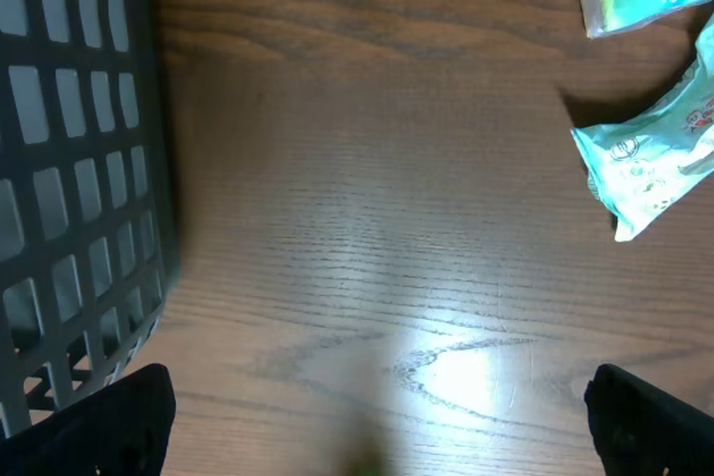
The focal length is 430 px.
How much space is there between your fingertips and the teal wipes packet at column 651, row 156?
about 198 millimetres
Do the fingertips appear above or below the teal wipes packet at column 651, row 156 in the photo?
below
